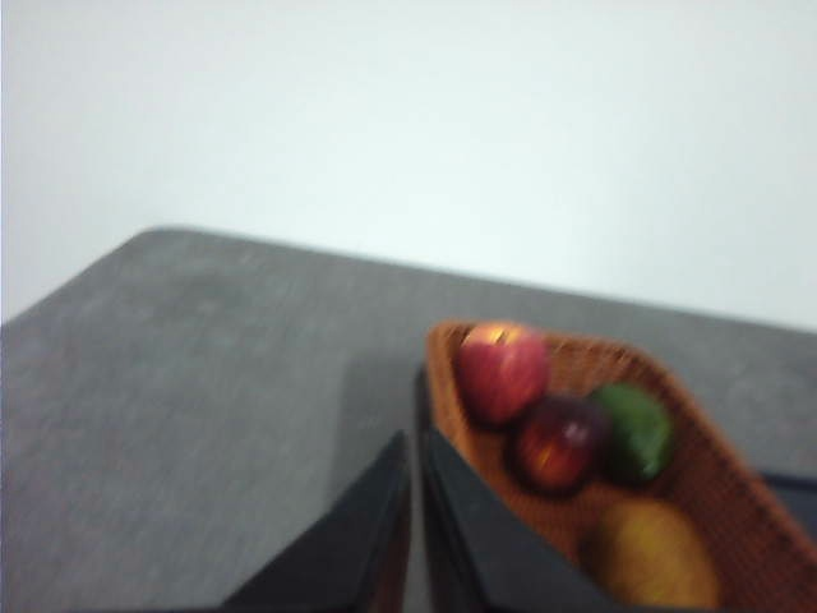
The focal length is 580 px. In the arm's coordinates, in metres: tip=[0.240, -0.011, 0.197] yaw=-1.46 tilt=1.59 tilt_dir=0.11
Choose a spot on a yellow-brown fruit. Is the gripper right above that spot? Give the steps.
Yellow-brown fruit: pixel (649, 557)
Spot straight below the gripper: below the image
Offset right in the image ≈ 0.130 m
Offset up in the image ≈ 0.115 m
Image right, in the arm's axes = (cos(yaw), sin(yaw)) = (cos(-1.46), sin(-1.46)) = (0.111, -0.994)
Image up, in the arm's axes = (-sin(yaw), cos(yaw)) = (0.994, 0.111)
Move = offset right × image right + offset up × image up = 0.130 × (0.111, -0.994) + 0.115 × (0.994, 0.111) = (0.129, -0.116) m
Goal = tip + move = (0.240, -0.011) + (0.129, -0.116) = (0.369, -0.127) m
Distance to move = √(0.129² + (-0.116)²) = 0.173 m
Lined up (within 0.02 m)? 0.173 ≥ 0.02, so no
